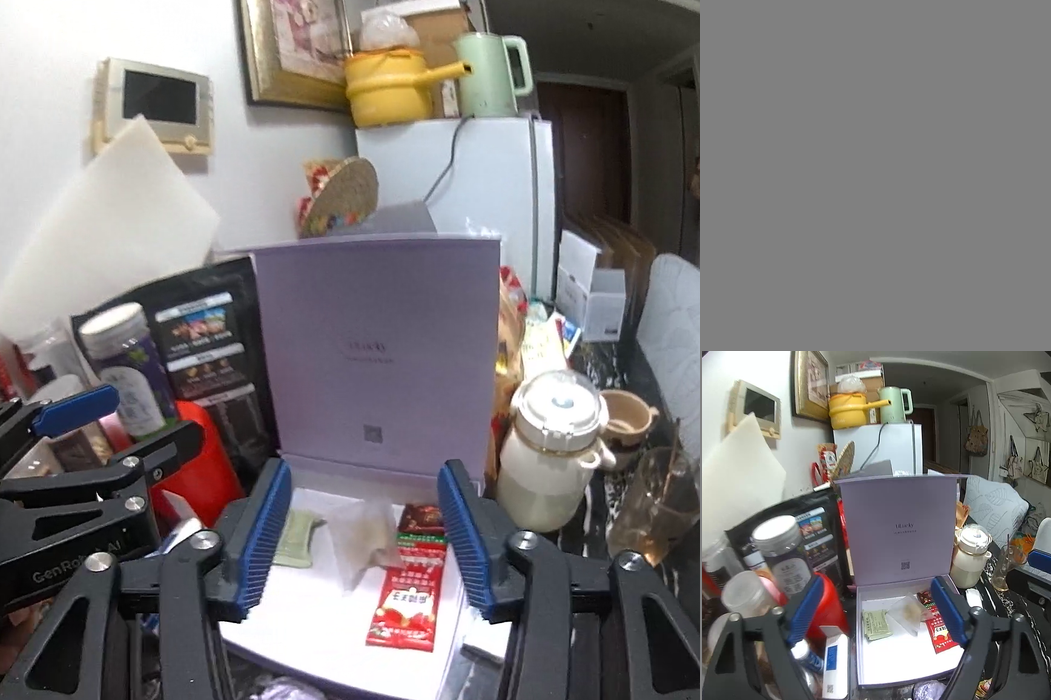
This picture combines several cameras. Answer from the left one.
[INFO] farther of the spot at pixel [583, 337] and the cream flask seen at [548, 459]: the spot at pixel [583, 337]
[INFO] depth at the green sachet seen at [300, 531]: 14 inches
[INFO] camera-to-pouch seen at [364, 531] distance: 14 inches
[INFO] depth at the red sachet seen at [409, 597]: 11 inches
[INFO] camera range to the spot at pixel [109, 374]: 10 inches
